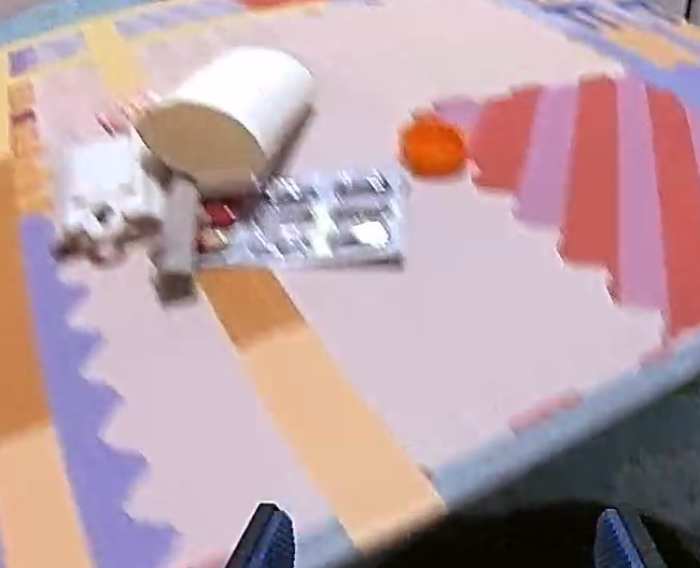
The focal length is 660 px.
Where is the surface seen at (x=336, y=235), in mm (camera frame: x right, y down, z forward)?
(-5, -19, 253)

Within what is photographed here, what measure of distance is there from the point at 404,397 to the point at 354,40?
306 millimetres

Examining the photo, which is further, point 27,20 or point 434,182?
point 27,20

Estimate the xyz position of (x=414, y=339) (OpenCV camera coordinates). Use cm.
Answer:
(2.0, 1.8, 20.9)

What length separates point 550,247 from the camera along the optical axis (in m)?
0.245

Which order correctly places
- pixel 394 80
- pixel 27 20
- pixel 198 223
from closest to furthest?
pixel 198 223 → pixel 394 80 → pixel 27 20

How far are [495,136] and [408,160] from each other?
5.6 cm

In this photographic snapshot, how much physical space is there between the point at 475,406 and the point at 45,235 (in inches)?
7.63

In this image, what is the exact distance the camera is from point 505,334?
0.685 feet

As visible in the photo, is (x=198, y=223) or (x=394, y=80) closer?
(x=198, y=223)

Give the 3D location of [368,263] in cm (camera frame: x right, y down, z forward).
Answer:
(0.7, -0.8, 24.0)

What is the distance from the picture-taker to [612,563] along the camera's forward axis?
9.6 cm

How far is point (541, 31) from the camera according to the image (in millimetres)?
446

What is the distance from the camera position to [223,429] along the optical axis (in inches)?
7.22

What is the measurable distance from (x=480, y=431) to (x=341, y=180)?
14.1cm

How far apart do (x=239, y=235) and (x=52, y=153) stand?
0.469 feet

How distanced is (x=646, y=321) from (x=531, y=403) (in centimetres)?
6.0

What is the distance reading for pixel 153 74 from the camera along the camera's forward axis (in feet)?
1.282

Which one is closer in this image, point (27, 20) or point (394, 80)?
point (394, 80)

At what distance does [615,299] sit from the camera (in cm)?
22.1

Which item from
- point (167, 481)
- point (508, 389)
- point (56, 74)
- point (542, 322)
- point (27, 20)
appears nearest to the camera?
point (167, 481)

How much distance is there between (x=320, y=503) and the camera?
16.3cm

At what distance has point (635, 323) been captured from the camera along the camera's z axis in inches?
8.34
